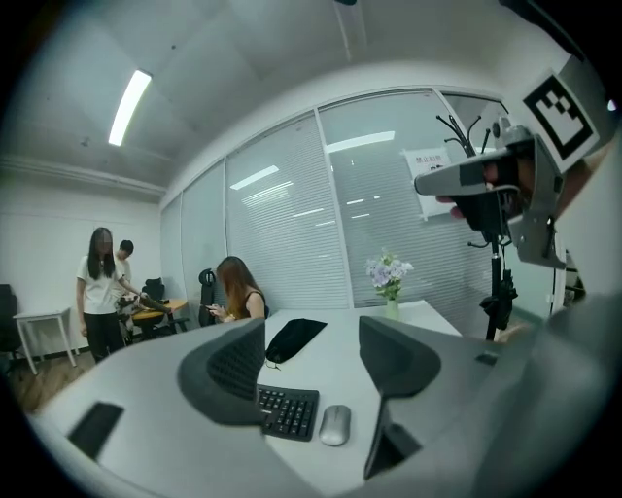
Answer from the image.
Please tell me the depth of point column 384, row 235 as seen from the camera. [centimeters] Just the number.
84.3
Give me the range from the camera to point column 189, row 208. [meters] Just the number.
1.570
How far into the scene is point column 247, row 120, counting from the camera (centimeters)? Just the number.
122.4
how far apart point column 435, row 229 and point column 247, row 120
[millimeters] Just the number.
2002
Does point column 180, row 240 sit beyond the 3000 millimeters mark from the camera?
no
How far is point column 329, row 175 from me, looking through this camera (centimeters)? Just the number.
94.7
